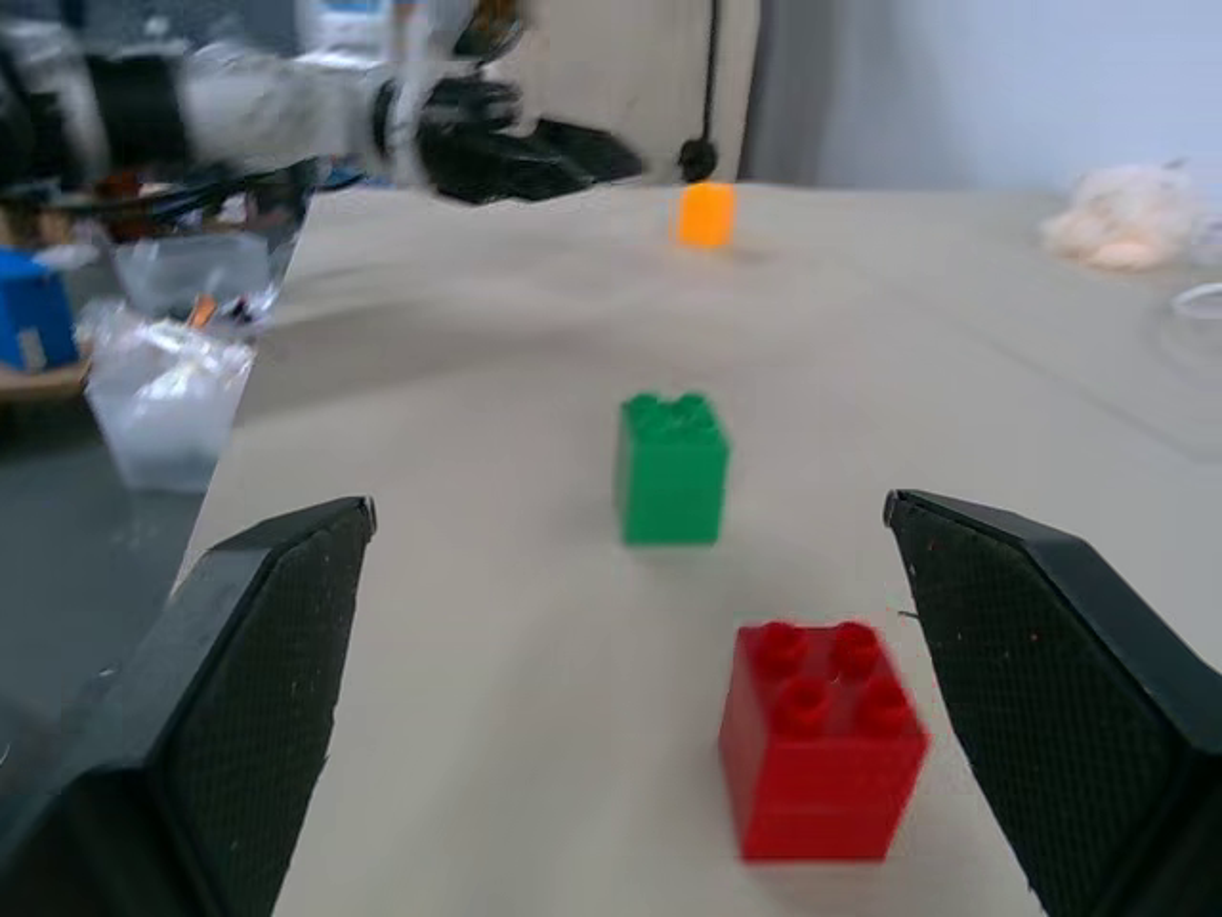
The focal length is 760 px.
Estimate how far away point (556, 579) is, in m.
0.24
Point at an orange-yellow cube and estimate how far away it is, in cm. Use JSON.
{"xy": [707, 209], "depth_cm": 56.3}
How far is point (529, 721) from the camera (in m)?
0.19
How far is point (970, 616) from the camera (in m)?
0.08
